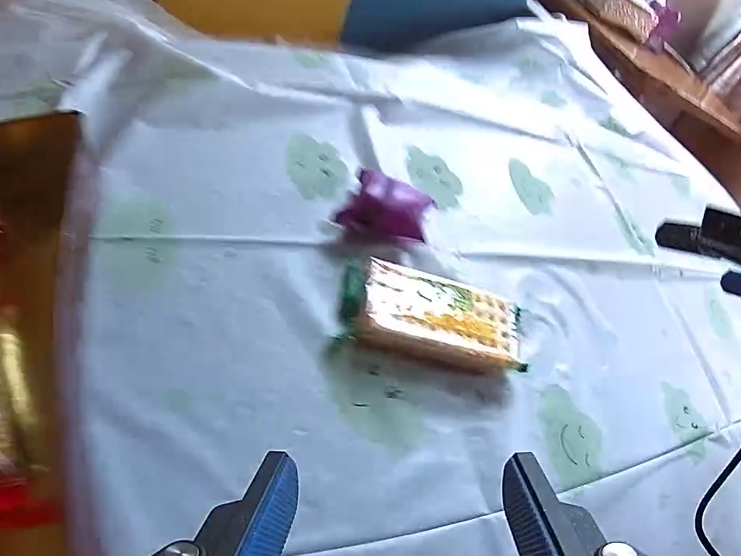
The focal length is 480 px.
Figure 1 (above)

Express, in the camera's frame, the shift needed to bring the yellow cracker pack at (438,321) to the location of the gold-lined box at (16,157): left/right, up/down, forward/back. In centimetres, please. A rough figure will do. left by 24; up by 9; back by 6
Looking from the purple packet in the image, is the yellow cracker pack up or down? down
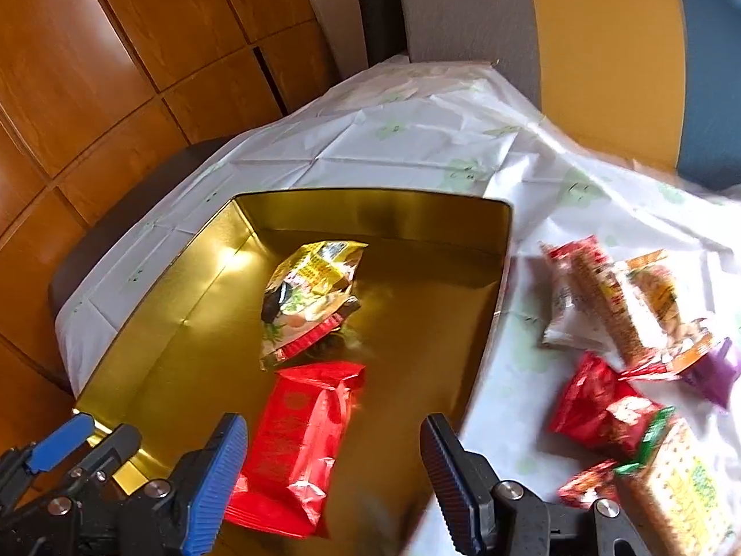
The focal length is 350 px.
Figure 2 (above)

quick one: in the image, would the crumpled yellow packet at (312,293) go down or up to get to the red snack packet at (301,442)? down
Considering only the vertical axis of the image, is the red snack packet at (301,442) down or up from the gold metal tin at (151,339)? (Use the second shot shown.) down
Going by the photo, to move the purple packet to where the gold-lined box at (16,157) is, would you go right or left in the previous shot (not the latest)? left
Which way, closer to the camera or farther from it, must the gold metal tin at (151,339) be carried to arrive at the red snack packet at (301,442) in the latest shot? closer
